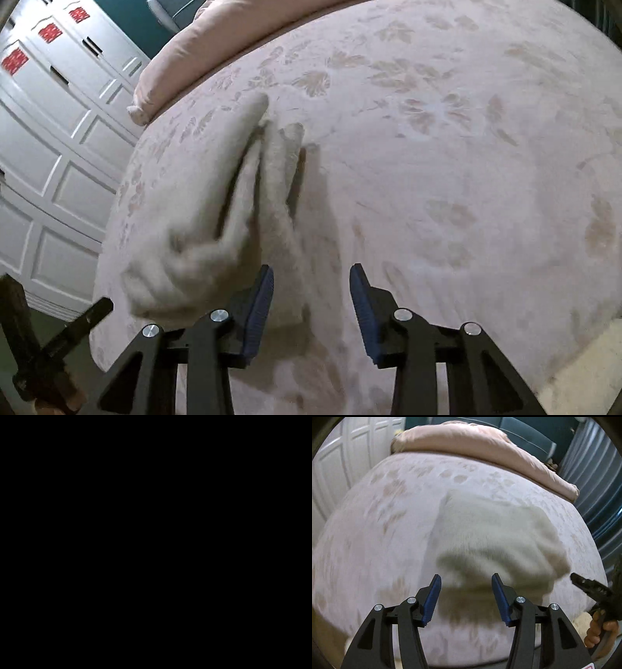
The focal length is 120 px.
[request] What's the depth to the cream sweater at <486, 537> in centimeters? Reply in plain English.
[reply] It's roughly 17.1 cm from the lens.
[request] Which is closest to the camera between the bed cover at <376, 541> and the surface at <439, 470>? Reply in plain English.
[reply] Going with the bed cover at <376, 541>.
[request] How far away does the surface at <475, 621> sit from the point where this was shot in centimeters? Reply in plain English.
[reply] It's about 17.5 cm away.
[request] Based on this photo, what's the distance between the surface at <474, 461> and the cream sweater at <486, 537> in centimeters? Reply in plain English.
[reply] I'd say 62.1 cm.
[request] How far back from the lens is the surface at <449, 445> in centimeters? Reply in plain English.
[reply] Somewhere near 52.4 cm.
